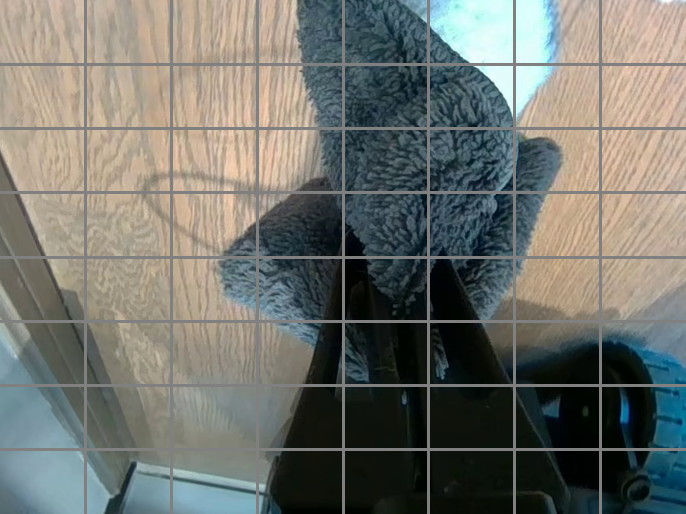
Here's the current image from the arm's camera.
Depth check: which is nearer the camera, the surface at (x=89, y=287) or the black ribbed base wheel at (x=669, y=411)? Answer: the black ribbed base wheel at (x=669, y=411)
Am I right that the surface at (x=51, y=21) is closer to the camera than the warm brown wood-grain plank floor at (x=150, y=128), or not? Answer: yep
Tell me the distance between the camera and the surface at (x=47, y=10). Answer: 31.8 cm
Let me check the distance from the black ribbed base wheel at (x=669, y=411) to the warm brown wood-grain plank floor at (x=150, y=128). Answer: 47.0 cm
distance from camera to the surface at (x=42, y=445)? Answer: 63.6 cm
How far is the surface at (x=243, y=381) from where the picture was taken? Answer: 68.7 cm
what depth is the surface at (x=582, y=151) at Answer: 35.6 cm
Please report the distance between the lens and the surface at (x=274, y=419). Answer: 77.0 cm
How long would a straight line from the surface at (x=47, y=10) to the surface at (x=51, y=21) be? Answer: 0.7 cm
